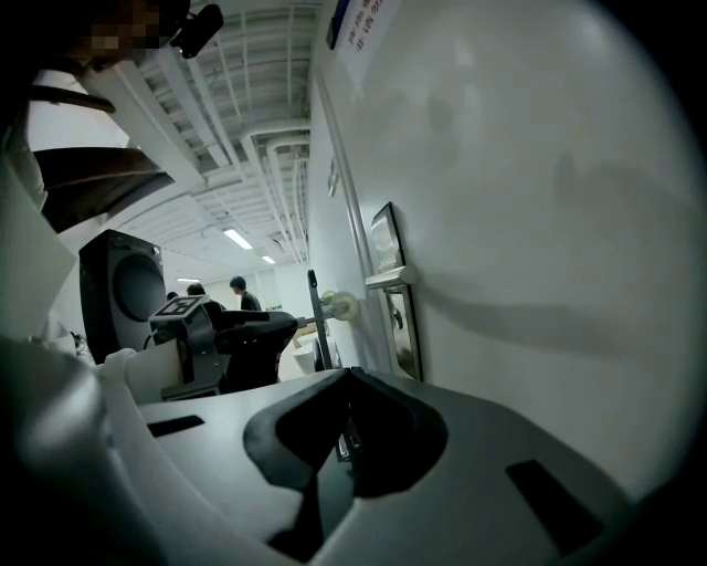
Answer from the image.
[request] What distance separates the lock plate near column 398, row 299 from the camera?
[reply] 28.6 cm
[request] What's the as-the-crow-flies distance from the lock plate near column 398, row 299 to the spot at pixel column 362, row 160?
[reply] 29.5 cm
[request] Is the spot at pixel column 241, row 237 out past 600 cm from the camera?
[reply] No
[request] depth from camera for the spot at pixel column 345, row 148
[reply] 37.4 cm
[request] Seen from the camera, which is farther off, the spot at pixel column 314, row 285 or the spot at pixel column 493, row 272?
[reply] The spot at pixel column 314, row 285
